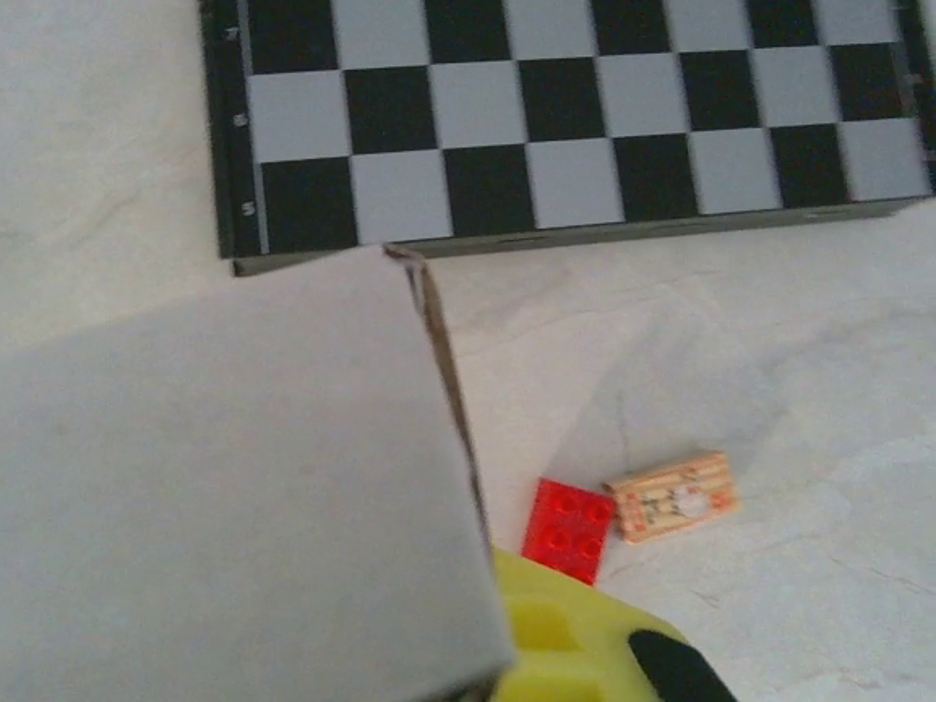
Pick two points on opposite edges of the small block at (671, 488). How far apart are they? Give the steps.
Real size: about 3.1 cm
Edge pixels: (664, 464), (684, 528)
Apparent size = sqrt((684 - 664)^2 + (528 - 464)^2) = 67 px
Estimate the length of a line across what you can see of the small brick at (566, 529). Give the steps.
Real size: about 3.5 cm
Edge pixels: (529, 519), (606, 540)
Apparent size = sqrt((606 - 529)^2 + (540 - 519)^2) = 80 px
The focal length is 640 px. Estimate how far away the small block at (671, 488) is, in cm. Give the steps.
Distance = focal length * real size / apparent size = 640 * 3.1 / 67 = 29.6 cm
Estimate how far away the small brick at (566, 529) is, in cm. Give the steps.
Distance = focal length * real size / apparent size = 640 * 3.5 / 80 = 28.0 cm
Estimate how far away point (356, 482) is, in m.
0.053
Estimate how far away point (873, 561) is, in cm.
32.6
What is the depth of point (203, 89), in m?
0.313
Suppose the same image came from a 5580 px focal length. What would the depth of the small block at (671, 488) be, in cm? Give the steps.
Distance = focal length * real size / apparent size = 5580 * 3.1 / 67 = 258.2 cm
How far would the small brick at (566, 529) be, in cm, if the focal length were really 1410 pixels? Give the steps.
Distance = focal length * real size / apparent size = 1410 * 3.5 / 80 = 61.7 cm
